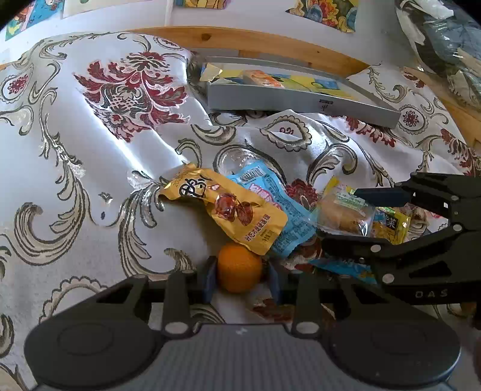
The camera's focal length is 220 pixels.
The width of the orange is 30 mm.
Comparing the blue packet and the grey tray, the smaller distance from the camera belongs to the blue packet.
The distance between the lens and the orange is 132 mm.
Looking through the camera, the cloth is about 156 mm away.
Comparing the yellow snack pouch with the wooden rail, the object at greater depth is the wooden rail.
